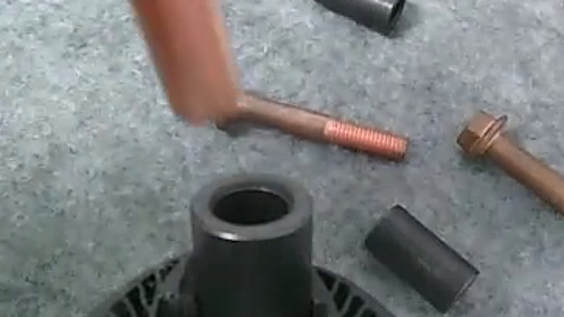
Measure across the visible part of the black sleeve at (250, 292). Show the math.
Physical size ≈ 2.2 cm
Edges: (187, 292), (311, 292)
Apparent size = 311 - 187 = 124 px
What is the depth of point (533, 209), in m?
0.242
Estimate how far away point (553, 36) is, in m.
0.270
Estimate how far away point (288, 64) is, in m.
0.271
